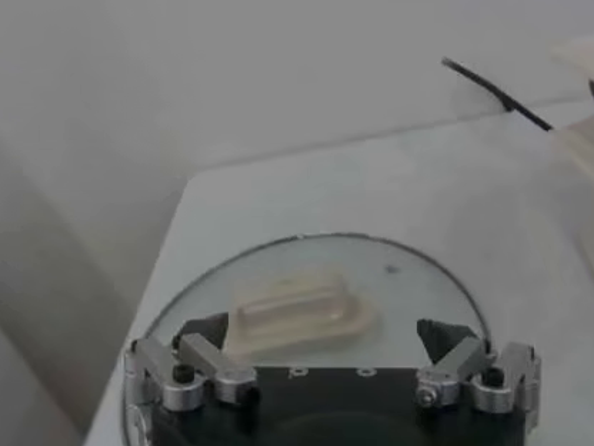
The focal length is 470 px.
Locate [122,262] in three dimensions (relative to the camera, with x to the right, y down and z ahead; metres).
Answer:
(-0.281, 0.063, 0.756)

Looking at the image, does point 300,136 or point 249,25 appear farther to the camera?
point 300,136

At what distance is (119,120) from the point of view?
61.9 cm

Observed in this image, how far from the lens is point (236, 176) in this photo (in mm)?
629

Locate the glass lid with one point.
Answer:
(297, 283)

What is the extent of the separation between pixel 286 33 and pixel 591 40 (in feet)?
1.193

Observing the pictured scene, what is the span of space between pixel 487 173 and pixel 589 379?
0.263 metres

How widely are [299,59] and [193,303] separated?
0.328 m

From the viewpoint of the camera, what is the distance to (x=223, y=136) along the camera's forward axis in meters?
0.638

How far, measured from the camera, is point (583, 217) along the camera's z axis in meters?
0.435

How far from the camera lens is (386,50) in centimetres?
57.8

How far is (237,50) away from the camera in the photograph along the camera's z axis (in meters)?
0.573

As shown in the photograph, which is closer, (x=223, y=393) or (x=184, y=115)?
(x=223, y=393)

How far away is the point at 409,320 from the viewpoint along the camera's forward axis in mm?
374

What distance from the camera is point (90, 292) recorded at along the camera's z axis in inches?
31.07

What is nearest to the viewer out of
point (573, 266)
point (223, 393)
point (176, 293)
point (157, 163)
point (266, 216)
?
point (223, 393)

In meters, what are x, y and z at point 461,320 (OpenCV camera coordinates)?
(0.128, 0.076, 0.365)

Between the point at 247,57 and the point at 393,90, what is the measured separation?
0.629 ft
